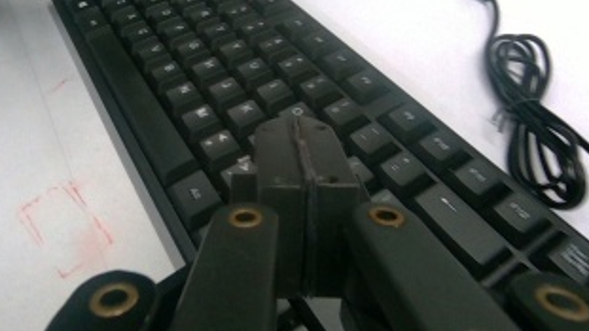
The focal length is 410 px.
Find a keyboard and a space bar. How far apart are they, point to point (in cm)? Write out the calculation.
Keyboard: pixel (211, 57), depth ≈ 21.7 cm
Space bar: pixel (169, 154), depth ≈ 17.9 cm
Offset across the image ≈ 5.0 cm
Depth offset = 21.7 − 17.9 = 3.8 cm
Straight-line distance = √(offset across the image² + depth offset²) = √(5.0² + 3.8²) = 6.3 cm
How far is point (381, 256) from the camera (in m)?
0.06
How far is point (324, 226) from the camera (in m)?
0.08
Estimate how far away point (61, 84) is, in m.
0.24
